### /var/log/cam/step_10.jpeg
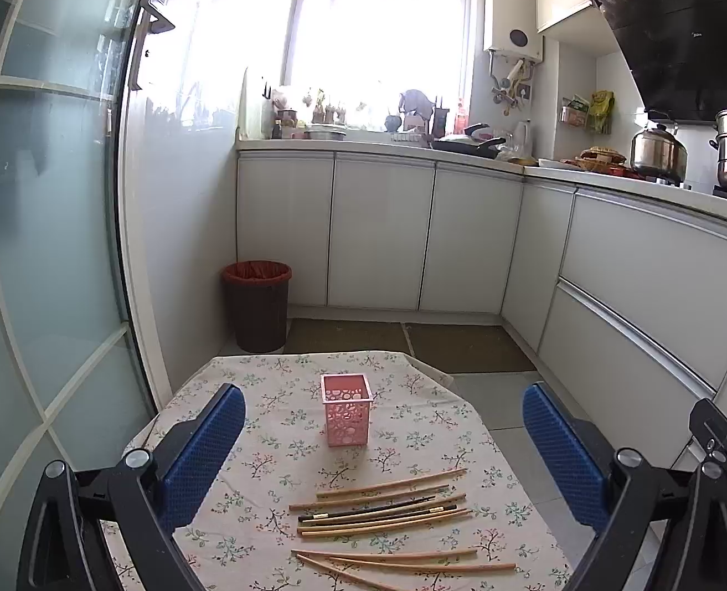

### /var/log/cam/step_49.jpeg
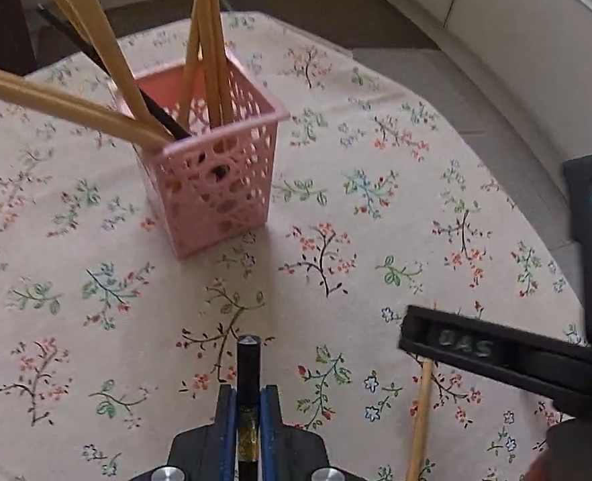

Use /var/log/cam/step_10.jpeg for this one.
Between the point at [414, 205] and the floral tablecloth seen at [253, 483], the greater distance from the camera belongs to the point at [414, 205].
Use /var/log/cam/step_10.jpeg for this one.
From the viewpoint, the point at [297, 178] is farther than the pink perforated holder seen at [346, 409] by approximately 78 centimetres.
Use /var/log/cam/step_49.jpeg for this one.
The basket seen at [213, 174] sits 22 centimetres from the camera.
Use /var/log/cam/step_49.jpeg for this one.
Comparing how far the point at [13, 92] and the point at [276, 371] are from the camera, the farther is the point at [276, 371].
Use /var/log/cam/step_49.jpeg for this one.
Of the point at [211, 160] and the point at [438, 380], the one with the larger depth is the point at [438, 380].
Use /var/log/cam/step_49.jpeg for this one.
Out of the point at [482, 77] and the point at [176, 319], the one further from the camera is the point at [482, 77].
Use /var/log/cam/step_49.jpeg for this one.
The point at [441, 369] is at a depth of 25 centimetres.
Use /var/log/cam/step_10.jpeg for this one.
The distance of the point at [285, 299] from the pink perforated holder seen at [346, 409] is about 82 centimetres.
